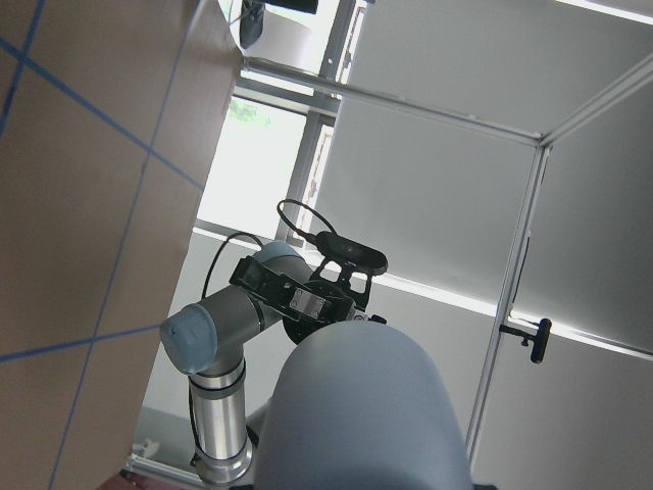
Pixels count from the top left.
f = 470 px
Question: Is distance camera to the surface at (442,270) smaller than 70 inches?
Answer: No.

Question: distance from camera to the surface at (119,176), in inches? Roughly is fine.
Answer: Around 35 inches.

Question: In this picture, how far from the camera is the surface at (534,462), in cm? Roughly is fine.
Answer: About 236 centimeters from the camera.

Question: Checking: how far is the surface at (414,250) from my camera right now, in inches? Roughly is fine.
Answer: Its depth is about 100 inches.

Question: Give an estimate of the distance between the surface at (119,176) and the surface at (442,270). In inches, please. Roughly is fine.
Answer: I'd say 76 inches.

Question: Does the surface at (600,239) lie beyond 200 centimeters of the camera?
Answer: Yes.

